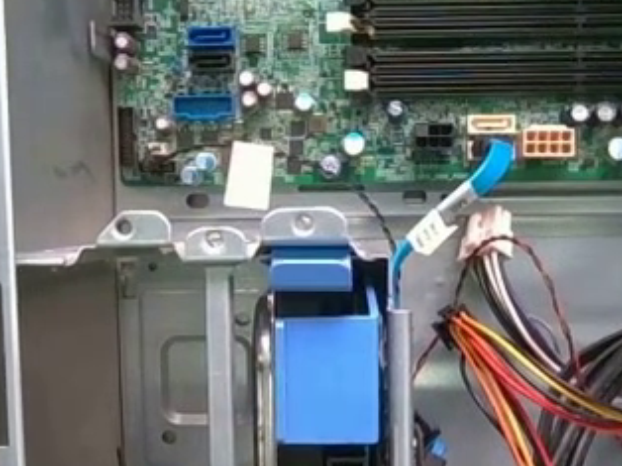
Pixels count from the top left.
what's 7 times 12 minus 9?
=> 75
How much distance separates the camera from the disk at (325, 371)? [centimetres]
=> Maybe 15.9 centimeters.
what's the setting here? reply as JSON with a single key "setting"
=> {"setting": "inside of an open desktop computer"}
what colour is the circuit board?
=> The circuit board is green.
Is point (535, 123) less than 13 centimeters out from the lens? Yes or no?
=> no
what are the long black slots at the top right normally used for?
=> Holding RAM modules
